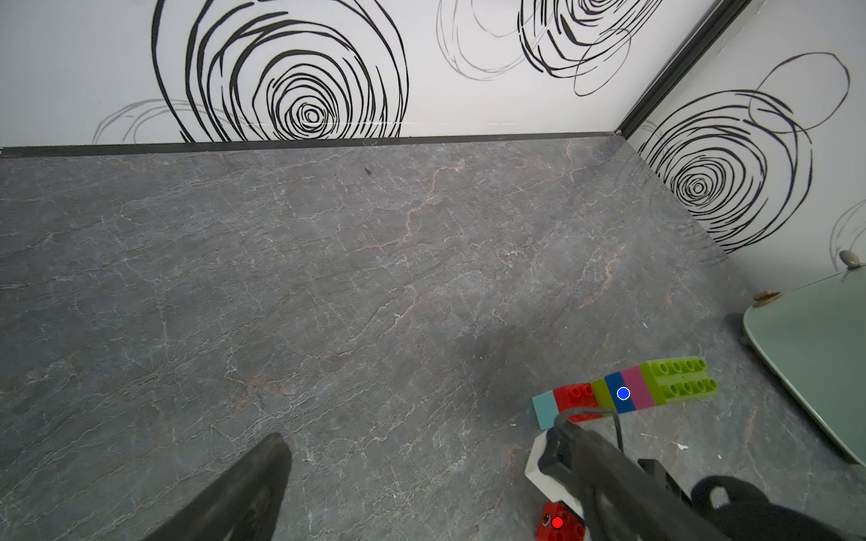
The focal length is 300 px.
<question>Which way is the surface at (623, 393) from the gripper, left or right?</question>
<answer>Right</answer>
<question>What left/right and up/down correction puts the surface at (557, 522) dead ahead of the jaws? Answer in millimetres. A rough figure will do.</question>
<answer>Right: 114 millimetres / down: 221 millimetres</answer>
